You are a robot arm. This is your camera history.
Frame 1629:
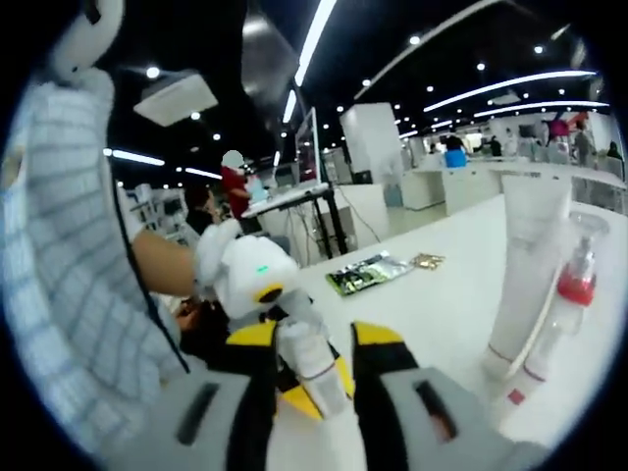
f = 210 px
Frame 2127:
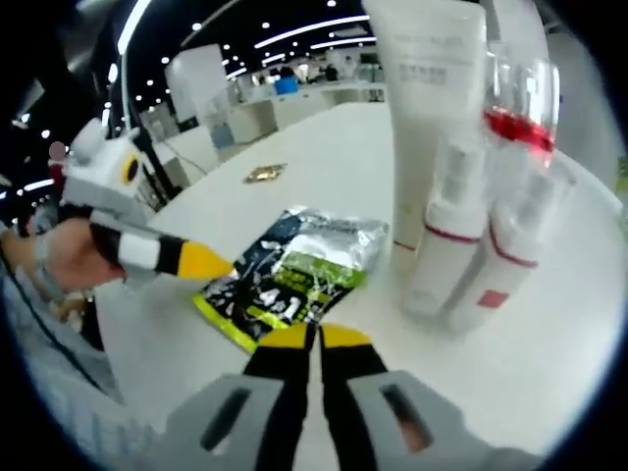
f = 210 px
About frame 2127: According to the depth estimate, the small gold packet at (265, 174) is 1 foot from the camera.
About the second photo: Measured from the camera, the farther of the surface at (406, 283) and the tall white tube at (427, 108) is the surface at (406, 283).
